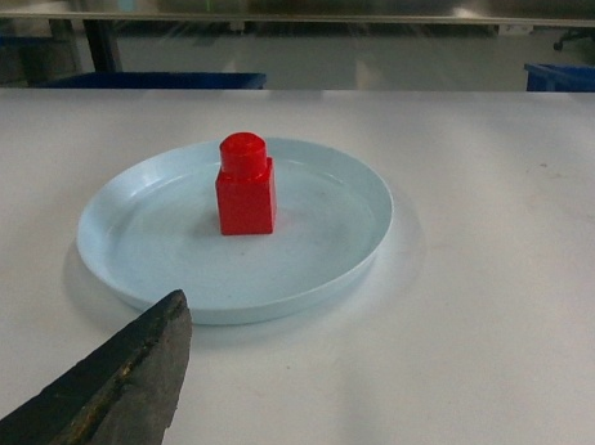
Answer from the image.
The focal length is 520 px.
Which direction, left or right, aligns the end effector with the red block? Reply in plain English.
Confirmed: left.
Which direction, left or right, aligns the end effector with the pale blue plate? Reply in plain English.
Confirmed: left.
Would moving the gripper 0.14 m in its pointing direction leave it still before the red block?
Yes.
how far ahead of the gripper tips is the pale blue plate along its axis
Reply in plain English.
Around 0.178 m to go.
